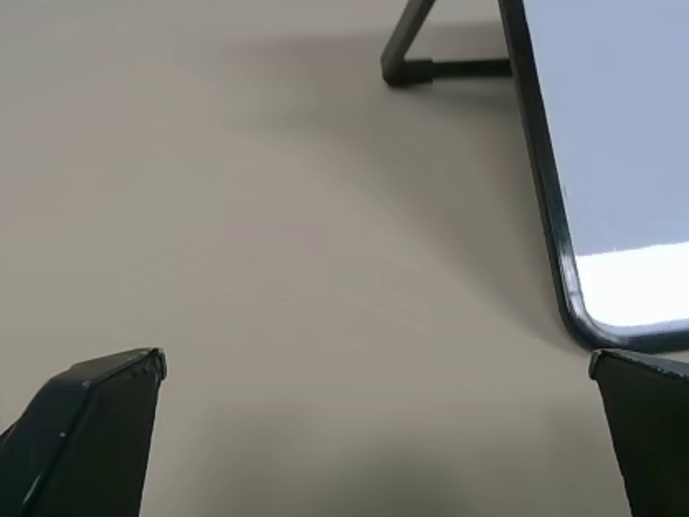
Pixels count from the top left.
> Find the depth of the spot at 674,436. Answer in centimeters. Reply in plain English.
The spot at 674,436 sits 8.0 cm from the camera.
> what's the gap in depth from the spot at 304,483 to the spot at 479,326
Answer in centimeters. Reply in plain English.
From the viewpoint, the spot at 479,326 is farther than the spot at 304,483 by approximately 4.3 cm.
> What's the camera depth reading for the spot at 595,273 (centimeters)? Reply in plain English.
In camera coordinates, the spot at 595,273 has a depth of 15.5 cm.
> For this image, determine the depth of the spot at 605,185. Answer in centimeters. Reply in plain English.
The spot at 605,185 lies at roughly 16.2 cm from the camera.
> Give me the depth of the spot at 660,86. Answer in centimeters. Reply in plain English.
The distance between the lens and the spot at 660,86 is 17.2 cm.
> what is distance of the spot at 673,33 to the camera
Answer in centimeters. Reply in plain English.
The camera's distance to the spot at 673,33 comes out to 17.6 cm.
> What's the as-the-crow-flies distance from the spot at 674,436 to the spot at 660,86 (centimeters)? Reply in plain English.
Going straight from the spot at 674,436 to the spot at 660,86 covers 11.9 cm.
